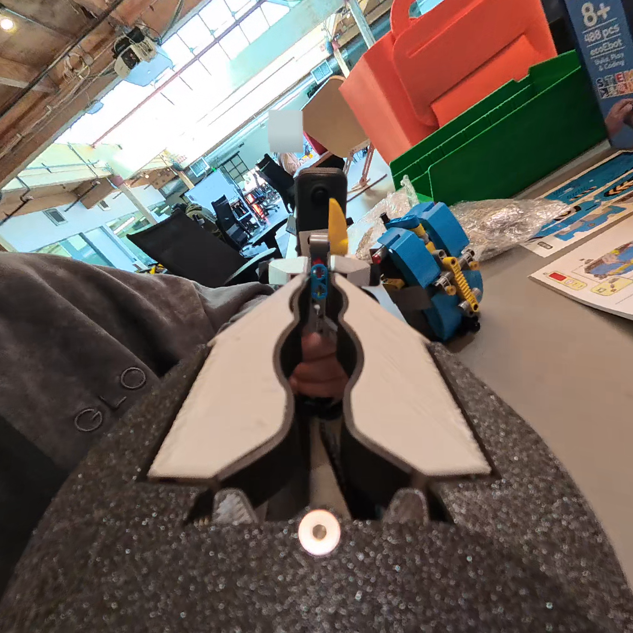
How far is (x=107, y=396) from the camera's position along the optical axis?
1.109ft

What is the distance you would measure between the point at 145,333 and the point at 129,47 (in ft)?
15.784

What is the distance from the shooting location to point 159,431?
7.2 cm

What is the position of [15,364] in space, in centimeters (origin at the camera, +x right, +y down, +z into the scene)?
(-25.5, 4.0, 29.9)

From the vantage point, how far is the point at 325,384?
0.270m

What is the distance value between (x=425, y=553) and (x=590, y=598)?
0.076ft

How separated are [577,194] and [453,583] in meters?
0.476

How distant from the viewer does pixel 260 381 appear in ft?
0.274

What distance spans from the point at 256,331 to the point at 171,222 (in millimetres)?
1511

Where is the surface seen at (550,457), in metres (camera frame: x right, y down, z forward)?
(0.045, 0.027, 0.065)

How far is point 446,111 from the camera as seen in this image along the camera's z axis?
23.88 inches

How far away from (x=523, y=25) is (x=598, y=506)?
0.736 m

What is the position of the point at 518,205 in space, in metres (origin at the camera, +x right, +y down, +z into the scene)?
(0.218, -0.120, 0.365)

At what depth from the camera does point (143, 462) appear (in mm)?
67

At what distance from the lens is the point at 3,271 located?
0.329 m

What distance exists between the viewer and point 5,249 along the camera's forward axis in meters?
4.696

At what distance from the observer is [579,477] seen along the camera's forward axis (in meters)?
0.181
